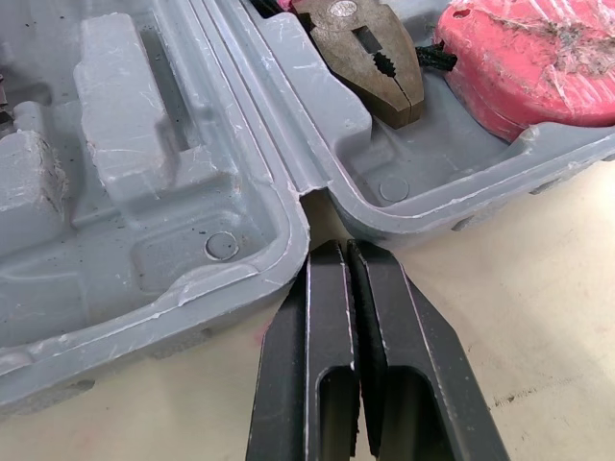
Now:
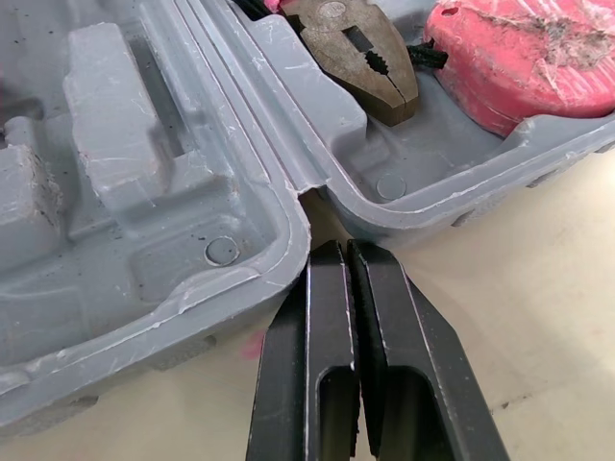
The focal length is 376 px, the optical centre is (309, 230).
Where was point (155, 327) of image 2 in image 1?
[154, 318]
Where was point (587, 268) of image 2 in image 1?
[585, 278]
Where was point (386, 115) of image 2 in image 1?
[392, 118]
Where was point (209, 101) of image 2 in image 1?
[217, 99]
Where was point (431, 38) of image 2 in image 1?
[442, 40]
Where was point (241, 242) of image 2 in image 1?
[241, 238]
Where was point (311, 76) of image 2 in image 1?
[319, 76]
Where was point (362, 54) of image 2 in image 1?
[371, 55]
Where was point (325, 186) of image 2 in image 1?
[326, 188]
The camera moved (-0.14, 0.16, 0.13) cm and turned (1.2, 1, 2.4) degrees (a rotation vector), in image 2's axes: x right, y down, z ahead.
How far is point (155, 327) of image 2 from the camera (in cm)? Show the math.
Same point in image 1: (154, 318)
Lens distortion: small
Without the rotation = (154, 318) rotated by (-1.2, -1, -2.4) degrees = (149, 334)
Parallax in y = 334 - 327 = 7 px, too small to triangulate
Estimated depth: about 6.7 cm
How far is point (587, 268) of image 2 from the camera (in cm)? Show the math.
Same point in image 1: (585, 278)
Lens distortion: small
Without the rotation = (585, 278) rotated by (-1.2, -1, -2.4) degrees = (578, 274)
Parallax in x = 578 - 587 = -9 px, too small to triangulate
Estimated depth: about 9.3 cm
